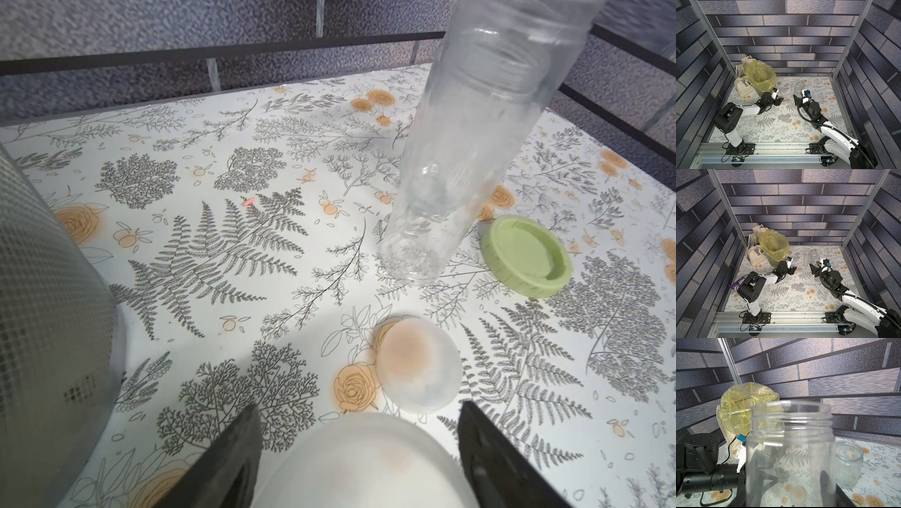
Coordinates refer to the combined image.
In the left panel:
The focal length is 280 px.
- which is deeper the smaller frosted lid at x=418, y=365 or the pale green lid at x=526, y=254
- The pale green lid
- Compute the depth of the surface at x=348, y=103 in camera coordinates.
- Around 14.6 in
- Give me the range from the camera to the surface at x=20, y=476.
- Around 4.8 in
